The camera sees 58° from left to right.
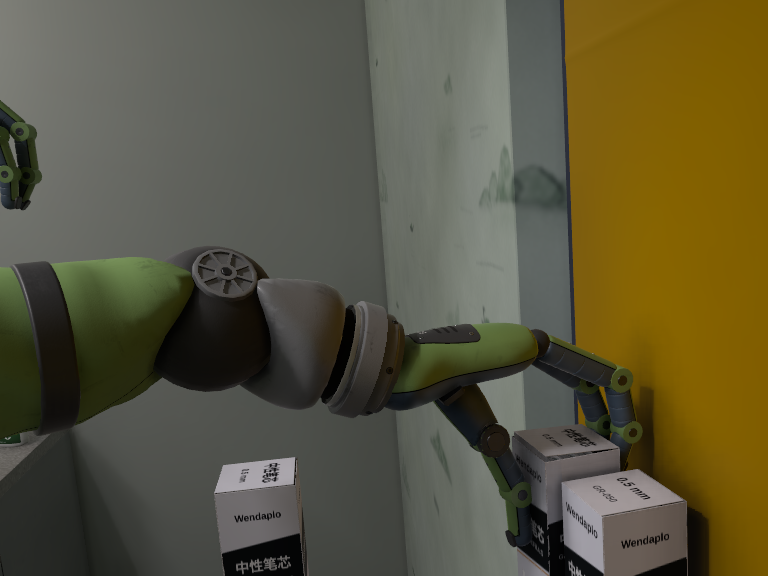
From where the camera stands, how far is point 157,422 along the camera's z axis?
2.221 meters

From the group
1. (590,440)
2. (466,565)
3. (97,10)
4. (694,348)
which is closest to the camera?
(694,348)

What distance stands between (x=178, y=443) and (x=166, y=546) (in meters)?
0.356

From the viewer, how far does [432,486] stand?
155.3 cm

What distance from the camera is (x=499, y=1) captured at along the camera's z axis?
2.328ft

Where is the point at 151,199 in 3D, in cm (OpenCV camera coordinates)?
(-71.2, -27.1, 212.3)

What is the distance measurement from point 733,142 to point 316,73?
191.2 centimetres

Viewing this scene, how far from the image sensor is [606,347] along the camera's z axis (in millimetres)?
515

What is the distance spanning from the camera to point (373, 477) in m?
2.321

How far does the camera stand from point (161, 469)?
88.36 inches

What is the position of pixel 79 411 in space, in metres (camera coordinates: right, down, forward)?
(-0.137, 0.056, 0.312)

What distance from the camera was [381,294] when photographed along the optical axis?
2236 millimetres

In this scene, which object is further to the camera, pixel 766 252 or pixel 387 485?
pixel 387 485

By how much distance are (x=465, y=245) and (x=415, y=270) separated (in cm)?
53.9

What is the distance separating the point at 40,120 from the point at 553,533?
208.4 centimetres

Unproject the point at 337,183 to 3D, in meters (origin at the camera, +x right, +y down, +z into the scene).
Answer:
(-0.146, -0.327, 2.173)

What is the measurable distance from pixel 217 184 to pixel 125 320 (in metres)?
1.896

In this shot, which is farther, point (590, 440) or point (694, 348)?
point (590, 440)

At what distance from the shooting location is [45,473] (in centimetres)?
199.3

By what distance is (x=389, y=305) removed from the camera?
218.2 centimetres

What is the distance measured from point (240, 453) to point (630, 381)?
198.8cm

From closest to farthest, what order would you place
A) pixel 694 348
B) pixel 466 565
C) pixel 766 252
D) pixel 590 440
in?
pixel 766 252, pixel 694 348, pixel 590 440, pixel 466 565

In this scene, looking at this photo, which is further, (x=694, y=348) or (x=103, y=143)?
(x=103, y=143)
